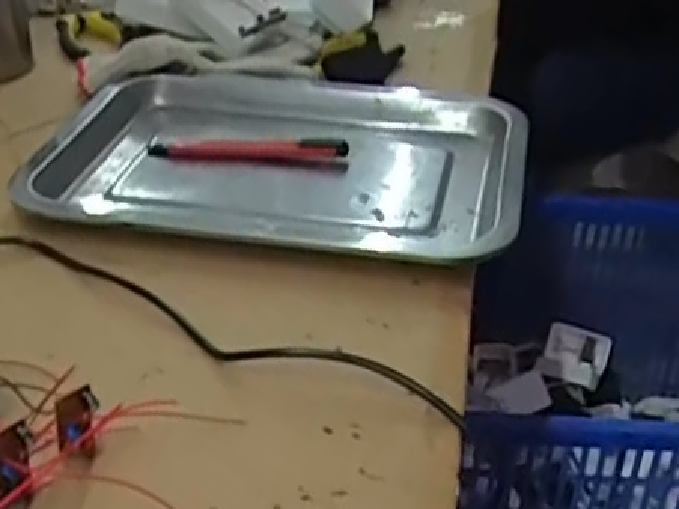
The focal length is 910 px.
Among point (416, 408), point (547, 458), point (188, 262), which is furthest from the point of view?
point (547, 458)

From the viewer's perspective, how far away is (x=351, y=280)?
0.497 meters

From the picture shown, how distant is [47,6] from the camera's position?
880 millimetres

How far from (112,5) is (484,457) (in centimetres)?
62.2

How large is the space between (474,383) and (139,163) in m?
0.780

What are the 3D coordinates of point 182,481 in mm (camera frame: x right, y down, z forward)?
(-65, 95, 382)

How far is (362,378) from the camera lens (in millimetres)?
432

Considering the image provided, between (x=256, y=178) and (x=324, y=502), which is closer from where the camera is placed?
(x=324, y=502)

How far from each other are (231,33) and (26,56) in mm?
171

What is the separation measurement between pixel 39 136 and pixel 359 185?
238 millimetres

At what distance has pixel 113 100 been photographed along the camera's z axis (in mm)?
669

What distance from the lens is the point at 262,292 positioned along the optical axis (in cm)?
50.6

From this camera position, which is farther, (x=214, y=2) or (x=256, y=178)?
(x=214, y=2)

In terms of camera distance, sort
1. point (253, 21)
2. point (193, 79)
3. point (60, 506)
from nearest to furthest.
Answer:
point (60, 506) → point (193, 79) → point (253, 21)

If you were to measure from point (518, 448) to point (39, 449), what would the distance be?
2.356ft

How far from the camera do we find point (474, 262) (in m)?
0.500

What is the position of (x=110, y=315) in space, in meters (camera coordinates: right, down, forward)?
(-0.120, 0.032, 0.479)

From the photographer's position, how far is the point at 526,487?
108.0 centimetres

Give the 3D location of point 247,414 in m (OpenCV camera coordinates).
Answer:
(-0.042, 0.074, 0.419)

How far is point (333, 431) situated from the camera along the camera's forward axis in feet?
1.356

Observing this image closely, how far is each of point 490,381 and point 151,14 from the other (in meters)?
0.771

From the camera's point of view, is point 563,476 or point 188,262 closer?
point 188,262

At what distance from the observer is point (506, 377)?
4.453 feet
